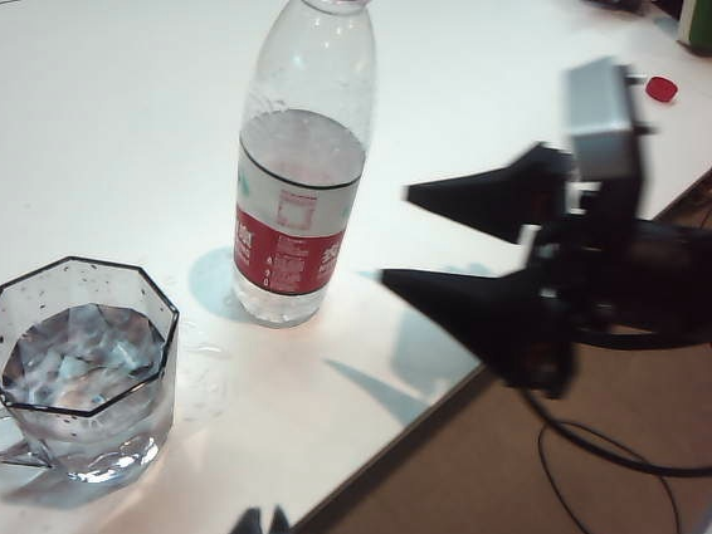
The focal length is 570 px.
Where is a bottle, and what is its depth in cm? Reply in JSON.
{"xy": [305, 132], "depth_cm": 26.9}
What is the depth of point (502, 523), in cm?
105.0
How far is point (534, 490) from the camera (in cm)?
109.8
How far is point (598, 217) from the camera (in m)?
0.279
